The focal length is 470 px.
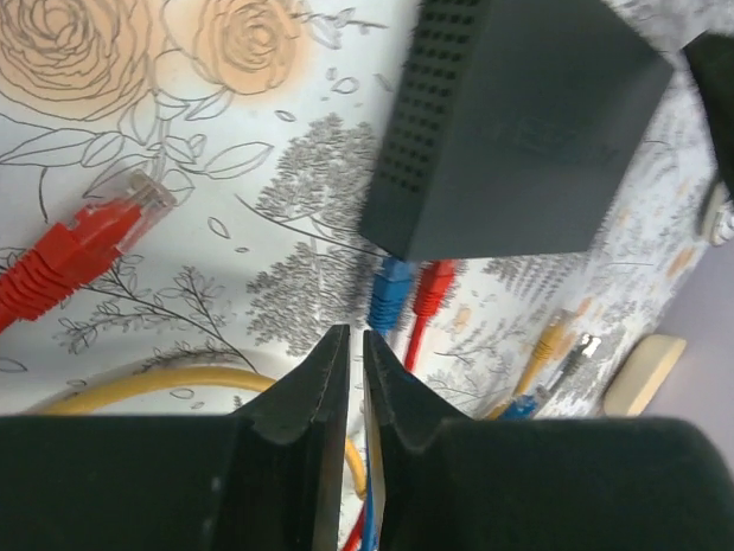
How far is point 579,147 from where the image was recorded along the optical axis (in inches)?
7.76

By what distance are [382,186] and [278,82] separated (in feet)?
0.163

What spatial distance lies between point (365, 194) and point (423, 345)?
10.4 centimetres

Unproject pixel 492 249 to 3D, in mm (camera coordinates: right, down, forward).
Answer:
(51, -10, 188)

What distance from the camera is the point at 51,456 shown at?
3.1 cm

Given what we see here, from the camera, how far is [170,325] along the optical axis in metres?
0.138

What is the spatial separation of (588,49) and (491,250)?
3.20 inches

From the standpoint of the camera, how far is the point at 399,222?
0.512ft

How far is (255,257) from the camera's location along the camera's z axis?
14.8 centimetres

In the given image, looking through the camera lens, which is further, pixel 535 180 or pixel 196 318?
pixel 535 180

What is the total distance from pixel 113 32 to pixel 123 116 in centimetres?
1.7

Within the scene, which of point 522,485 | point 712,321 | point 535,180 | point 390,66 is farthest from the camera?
point 712,321

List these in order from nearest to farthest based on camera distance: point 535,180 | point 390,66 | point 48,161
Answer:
point 48,161 → point 390,66 → point 535,180

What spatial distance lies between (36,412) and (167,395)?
0.036 m

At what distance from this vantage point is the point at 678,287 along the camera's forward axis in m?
0.614

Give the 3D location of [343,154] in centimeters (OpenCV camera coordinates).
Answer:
(-0.8, -3.9, 15.1)

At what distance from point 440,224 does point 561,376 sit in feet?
1.077

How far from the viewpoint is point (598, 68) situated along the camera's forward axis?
18.0cm

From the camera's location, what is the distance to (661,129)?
317 mm

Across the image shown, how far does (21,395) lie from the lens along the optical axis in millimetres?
119

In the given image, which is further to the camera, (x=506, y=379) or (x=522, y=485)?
(x=506, y=379)

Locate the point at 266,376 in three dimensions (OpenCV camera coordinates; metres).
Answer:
(-0.038, 0.038, 0.175)
